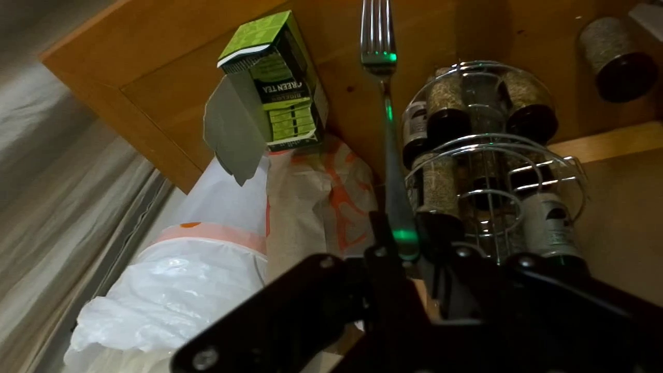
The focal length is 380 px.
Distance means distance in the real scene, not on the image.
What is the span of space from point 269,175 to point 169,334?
9.24 inches

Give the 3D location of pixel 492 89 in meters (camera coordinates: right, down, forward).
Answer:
(0.184, -0.116, 0.444)

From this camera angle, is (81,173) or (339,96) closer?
(339,96)

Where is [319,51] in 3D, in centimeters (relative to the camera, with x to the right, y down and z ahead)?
(-1.8, -16.9, 46.8)

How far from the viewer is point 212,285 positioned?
0.430m

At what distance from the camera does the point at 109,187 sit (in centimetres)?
106.2

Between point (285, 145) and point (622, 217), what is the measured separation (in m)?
0.390

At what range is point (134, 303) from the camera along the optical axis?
16.20 inches

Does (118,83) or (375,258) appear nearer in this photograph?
(375,258)

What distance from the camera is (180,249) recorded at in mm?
459

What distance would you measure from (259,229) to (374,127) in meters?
0.213

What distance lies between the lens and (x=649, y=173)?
0.432 meters

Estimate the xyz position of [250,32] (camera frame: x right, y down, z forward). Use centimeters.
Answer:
(-9.1, -17.0, 41.5)

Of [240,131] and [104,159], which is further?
[104,159]

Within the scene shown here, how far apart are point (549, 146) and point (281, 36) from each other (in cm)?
37.8

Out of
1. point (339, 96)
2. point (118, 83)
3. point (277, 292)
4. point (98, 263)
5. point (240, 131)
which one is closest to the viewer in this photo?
point (277, 292)

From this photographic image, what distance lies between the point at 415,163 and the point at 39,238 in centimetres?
93.5

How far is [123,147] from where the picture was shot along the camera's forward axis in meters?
1.135

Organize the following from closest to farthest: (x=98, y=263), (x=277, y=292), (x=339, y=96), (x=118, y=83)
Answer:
(x=277, y=292)
(x=339, y=96)
(x=118, y=83)
(x=98, y=263)

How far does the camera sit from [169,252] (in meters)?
0.459

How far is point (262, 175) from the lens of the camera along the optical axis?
569 mm

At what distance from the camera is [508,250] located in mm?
382

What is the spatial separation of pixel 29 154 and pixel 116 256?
321 millimetres
